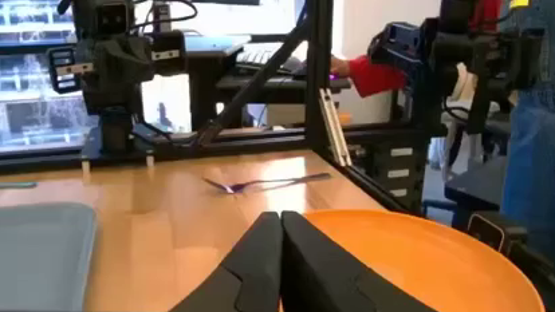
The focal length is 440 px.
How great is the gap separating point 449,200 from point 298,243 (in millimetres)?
1449

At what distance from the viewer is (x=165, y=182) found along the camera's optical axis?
0.66 m

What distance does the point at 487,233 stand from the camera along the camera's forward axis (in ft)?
1.45

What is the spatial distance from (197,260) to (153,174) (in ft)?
0.92

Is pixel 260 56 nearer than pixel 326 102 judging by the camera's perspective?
No

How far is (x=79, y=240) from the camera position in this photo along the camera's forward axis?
1.569 ft

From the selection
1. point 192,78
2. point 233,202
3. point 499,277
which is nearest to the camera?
point 499,277

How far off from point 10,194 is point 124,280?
31.9 cm

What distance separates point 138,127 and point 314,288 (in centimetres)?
76.3

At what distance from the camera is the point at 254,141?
2.772 ft

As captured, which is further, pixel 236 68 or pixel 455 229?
pixel 236 68

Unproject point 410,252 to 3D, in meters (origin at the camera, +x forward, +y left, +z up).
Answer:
(0.453, -0.133, -0.098)

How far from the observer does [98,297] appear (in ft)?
1.27

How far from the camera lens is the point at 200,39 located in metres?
1.36

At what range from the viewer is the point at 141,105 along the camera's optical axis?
30.00 inches

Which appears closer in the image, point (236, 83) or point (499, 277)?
point (499, 277)

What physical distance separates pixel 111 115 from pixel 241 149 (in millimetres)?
243

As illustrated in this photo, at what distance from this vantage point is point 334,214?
1.647 ft

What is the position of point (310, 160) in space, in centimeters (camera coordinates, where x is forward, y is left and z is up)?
(79.5, -5.7, -0.7)

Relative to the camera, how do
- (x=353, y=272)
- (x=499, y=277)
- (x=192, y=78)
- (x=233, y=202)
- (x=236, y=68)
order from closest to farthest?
(x=353, y=272)
(x=499, y=277)
(x=233, y=202)
(x=192, y=78)
(x=236, y=68)

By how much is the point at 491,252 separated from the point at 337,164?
1.263 ft

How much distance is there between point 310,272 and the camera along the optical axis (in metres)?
0.07

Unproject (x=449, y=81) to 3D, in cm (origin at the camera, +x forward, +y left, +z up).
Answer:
(89.8, -34.0, 15.0)
